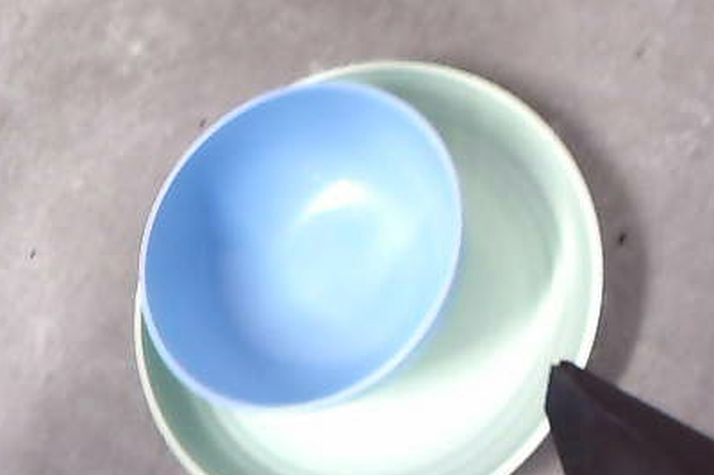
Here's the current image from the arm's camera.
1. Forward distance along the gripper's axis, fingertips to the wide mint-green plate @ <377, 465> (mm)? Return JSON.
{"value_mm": 154}
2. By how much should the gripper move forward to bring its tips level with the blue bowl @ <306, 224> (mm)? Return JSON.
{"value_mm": 238}
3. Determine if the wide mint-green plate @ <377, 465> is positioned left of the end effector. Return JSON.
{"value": false}
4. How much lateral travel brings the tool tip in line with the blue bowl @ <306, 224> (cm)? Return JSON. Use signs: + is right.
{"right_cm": 2.5}
